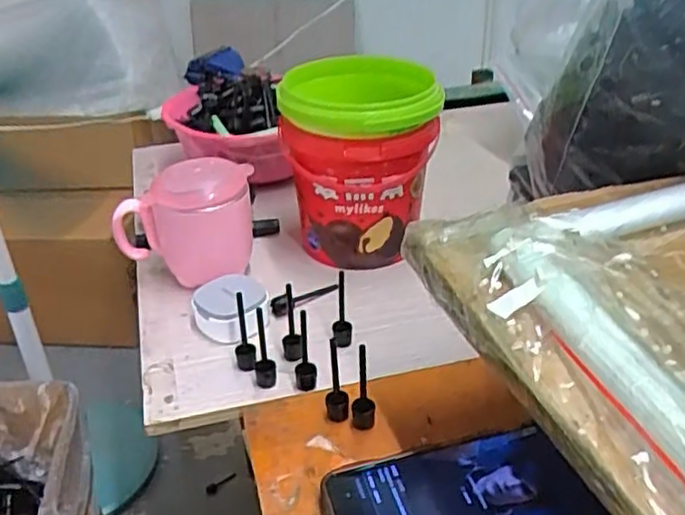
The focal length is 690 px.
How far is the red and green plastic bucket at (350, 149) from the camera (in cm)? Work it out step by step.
Edges: (359, 55), (359, 270)
True size ≈ 19.1 cm
Size in pixels = 270 - 55 = 215 px
Distance = focal length · true size / size in pixels = 690 · 19.1 / 215 = 61.3 cm
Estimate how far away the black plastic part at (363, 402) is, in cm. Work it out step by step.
Edges: (363, 344), (363, 430)
True size ≈ 5.4 cm
Size in pixels = 430 - 344 = 86 px
Distance = focal length · true size / size in pixels = 690 · 5.4 / 86 = 43.3 cm
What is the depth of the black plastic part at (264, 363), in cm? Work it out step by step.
Edges: (260, 307), (266, 388)
True size ≈ 5.6 cm
Size in pixels = √((266 - 260)² + (388 - 307)²) = 81 px
Distance = focal length · true size / size in pixels = 690 · 5.6 / 81 = 47.7 cm
